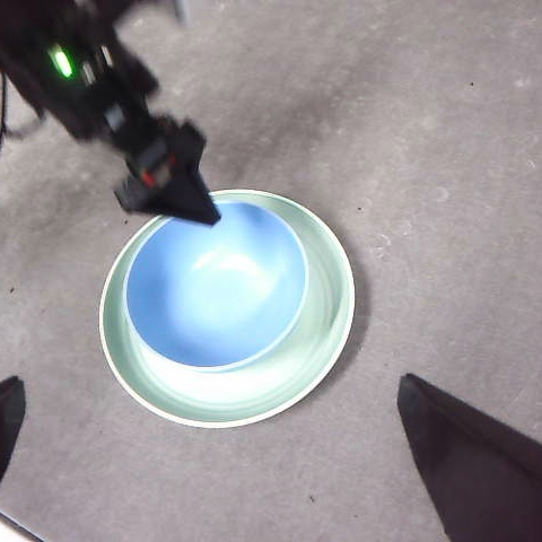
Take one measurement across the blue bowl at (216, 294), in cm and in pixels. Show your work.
Actual size ~ 13.4 cm
Edge pixels: (128, 318), (305, 258)
Apparent size = sqrt((305 - 128)**2 + (318 - 258)**2) = 187 px
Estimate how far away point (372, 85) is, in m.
0.49
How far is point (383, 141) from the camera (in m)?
0.46
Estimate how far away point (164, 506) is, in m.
0.35
